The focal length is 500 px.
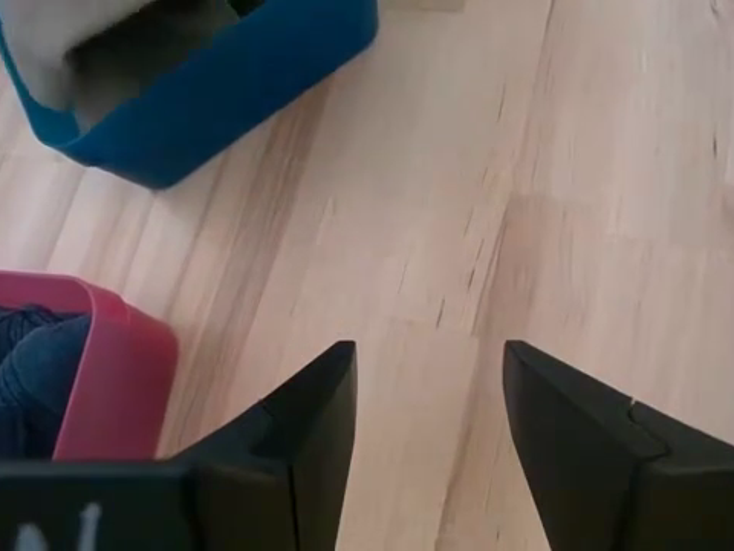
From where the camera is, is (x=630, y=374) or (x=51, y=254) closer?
(x=630, y=374)

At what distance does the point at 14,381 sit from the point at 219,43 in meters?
0.172

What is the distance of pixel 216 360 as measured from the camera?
258 millimetres

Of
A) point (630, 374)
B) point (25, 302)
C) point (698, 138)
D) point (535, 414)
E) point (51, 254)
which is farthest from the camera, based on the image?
point (51, 254)

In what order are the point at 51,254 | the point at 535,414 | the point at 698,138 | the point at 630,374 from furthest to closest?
the point at 51,254 > the point at 698,138 > the point at 630,374 > the point at 535,414

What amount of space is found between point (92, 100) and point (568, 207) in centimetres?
23.6

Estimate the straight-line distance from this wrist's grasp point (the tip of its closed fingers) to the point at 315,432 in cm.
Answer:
4.5

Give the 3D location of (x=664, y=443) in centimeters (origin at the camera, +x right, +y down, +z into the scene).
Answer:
(3.7, 2.1, 6.0)

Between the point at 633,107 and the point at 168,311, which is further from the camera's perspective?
the point at 168,311

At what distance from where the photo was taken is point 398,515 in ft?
0.708

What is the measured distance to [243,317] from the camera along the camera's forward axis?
26.1 cm

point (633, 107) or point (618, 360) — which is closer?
point (618, 360)

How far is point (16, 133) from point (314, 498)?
374 mm

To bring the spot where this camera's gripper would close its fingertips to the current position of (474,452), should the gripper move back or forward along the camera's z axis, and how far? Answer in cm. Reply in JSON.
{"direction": "forward", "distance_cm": 10.7}

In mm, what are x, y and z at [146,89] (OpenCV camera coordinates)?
(-99, -84, 227)

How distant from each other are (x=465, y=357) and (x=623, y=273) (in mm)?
82

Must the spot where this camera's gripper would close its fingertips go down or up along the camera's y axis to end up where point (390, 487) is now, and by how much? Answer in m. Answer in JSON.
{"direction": "down", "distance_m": 0.075}

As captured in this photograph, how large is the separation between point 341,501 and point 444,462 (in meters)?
0.141

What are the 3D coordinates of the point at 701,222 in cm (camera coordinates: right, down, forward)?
(15.3, -2.4, 21.8)

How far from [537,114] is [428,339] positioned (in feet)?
0.424

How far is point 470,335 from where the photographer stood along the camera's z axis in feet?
0.754

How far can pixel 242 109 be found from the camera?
271 millimetres

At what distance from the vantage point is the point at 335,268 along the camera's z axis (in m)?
0.256

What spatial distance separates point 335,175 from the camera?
0.889 ft

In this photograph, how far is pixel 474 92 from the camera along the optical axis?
0.868 feet

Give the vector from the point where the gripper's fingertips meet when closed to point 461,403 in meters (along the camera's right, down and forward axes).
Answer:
(0.028, 0.038, 0.114)

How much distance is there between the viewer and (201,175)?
0.293 m
